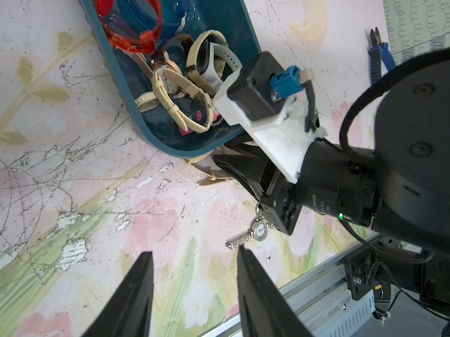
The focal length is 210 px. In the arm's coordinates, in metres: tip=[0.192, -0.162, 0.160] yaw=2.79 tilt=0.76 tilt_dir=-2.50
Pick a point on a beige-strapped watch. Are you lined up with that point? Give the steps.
Beige-strapped watch: pixel (209, 177)
Where the gripper would land, going straight down: (131, 213)
Offset right in the image: about 0.094 m
Offset up in the image: about 0.035 m
Image right, in the arm's axes = (cos(yaw), sin(yaw)) = (cos(2.79), sin(2.79)) = (-0.939, 0.344)
Image up, in the arm's axes = (-sin(yaw), cos(yaw)) = (-0.344, -0.939)
Move = offset right * image right + offset up * image up = 0.094 * (-0.939, 0.344) + 0.035 * (-0.344, -0.939) = (-0.100, -0.001) m
New position = tip + move = (0.192, -0.162) + (-0.100, -0.001) = (0.092, -0.163) m
Distance to move = sqrt((-0.100)^2 + (-0.001)^2) = 0.100 m
Lined up (within 0.02 m)? 0.100 >= 0.02, so no
